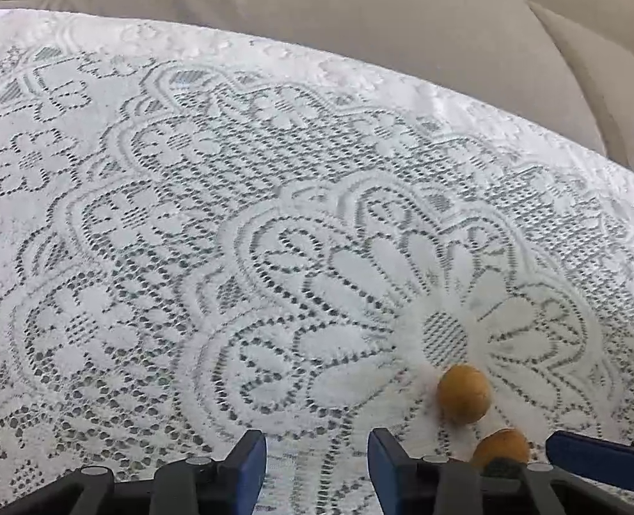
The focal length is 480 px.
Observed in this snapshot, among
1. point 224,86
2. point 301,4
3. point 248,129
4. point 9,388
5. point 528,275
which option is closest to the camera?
point 9,388

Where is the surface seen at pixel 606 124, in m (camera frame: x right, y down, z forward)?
(0.402, -0.201, 0.564)

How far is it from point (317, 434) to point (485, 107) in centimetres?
36.3

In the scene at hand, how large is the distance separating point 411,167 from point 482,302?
11.4cm

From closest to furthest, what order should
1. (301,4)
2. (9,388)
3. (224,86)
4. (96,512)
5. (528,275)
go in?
(96,512)
(9,388)
(528,275)
(224,86)
(301,4)

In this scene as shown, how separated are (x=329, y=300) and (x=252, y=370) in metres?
0.056

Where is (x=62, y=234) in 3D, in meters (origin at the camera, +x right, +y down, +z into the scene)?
(-0.134, -0.016, 0.228)

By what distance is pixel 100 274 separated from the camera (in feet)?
0.718

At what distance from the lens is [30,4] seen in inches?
18.02

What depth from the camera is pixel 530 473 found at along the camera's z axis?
90 mm

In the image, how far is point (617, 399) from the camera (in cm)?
24.3

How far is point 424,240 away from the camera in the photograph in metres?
0.282

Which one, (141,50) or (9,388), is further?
(141,50)

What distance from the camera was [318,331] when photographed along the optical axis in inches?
8.90

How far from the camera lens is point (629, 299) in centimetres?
30.5

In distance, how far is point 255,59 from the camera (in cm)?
38.2

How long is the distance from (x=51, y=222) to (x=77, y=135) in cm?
8.1

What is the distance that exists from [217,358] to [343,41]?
1.224 feet

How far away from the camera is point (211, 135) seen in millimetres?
304

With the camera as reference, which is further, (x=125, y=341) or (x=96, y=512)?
(x=125, y=341)

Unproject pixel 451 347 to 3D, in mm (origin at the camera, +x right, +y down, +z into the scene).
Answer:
(70, 46, 237)

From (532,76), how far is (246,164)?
449 mm

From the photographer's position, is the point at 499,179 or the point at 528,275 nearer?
the point at 528,275
